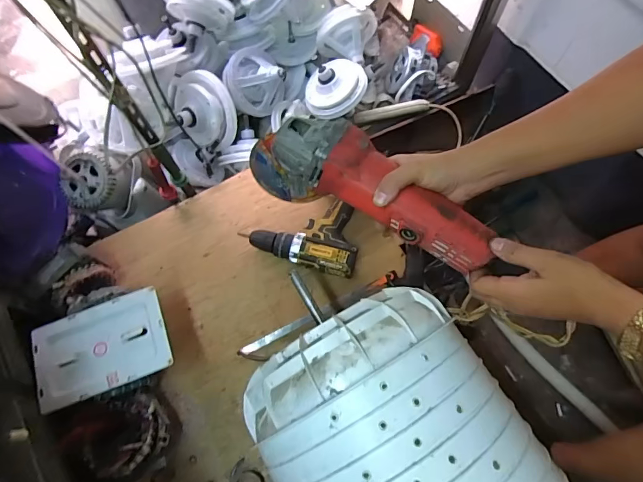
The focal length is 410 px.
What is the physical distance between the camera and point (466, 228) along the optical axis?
1.375ft

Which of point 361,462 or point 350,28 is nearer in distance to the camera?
point 361,462

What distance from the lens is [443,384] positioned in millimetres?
410

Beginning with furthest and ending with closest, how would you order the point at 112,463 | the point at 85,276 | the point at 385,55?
the point at 385,55
the point at 85,276
the point at 112,463

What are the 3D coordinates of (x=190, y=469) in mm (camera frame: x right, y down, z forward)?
(-207, 363, 643)

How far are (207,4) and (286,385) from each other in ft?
2.57

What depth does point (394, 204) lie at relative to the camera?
41.5 cm

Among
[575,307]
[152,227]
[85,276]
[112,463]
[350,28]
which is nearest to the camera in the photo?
[575,307]

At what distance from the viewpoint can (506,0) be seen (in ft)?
2.88

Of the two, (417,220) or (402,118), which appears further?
(402,118)

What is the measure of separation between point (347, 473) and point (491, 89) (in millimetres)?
967

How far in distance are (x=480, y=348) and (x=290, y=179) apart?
2.623 ft

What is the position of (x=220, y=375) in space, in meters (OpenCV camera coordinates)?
(-0.174, 0.230, 0.695)

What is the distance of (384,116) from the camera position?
39.10 inches

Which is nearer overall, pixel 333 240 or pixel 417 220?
pixel 417 220

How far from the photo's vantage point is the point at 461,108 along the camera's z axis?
1.05 meters

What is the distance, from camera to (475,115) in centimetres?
105.6

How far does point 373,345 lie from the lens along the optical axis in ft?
1.35

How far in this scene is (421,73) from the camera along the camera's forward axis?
956 mm

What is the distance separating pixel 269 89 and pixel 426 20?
526 mm

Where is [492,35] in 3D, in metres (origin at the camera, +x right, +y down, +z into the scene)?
(0.403, -0.485, 0.955)

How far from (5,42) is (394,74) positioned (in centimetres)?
82.8

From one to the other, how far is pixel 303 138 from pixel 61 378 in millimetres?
490
